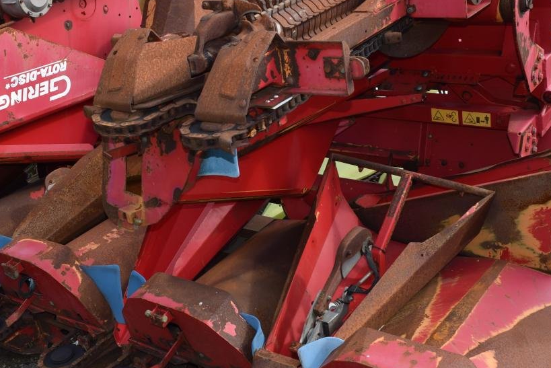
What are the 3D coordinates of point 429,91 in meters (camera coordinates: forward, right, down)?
(4.33, 0.89, -0.54)

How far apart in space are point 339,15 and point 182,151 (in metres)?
0.85

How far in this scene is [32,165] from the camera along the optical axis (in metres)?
4.63

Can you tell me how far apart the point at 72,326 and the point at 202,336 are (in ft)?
2.81

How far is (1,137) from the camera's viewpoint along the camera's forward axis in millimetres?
3897

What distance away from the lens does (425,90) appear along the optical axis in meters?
3.79

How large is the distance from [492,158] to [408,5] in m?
1.20

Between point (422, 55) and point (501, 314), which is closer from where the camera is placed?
point (501, 314)

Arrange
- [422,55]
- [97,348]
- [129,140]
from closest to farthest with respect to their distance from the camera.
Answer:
[129,140]
[97,348]
[422,55]

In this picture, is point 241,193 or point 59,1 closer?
point 241,193

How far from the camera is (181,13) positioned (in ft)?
15.3

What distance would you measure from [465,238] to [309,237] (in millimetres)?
731

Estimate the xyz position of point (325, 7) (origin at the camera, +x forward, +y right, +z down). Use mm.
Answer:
(2796, 187, -668)

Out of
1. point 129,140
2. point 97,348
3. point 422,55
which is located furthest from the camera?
point 422,55

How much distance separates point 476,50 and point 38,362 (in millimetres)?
2510

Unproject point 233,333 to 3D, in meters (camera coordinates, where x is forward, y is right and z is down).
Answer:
(2.58, -0.15, 0.51)

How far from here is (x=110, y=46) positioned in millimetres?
4356

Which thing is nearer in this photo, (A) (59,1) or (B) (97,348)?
(B) (97,348)

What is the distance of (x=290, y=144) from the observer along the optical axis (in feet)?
10.1

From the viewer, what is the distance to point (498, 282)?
9.73 ft

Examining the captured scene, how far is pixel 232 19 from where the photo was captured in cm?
254

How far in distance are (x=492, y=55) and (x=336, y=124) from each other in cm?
88

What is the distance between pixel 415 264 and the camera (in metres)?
2.80
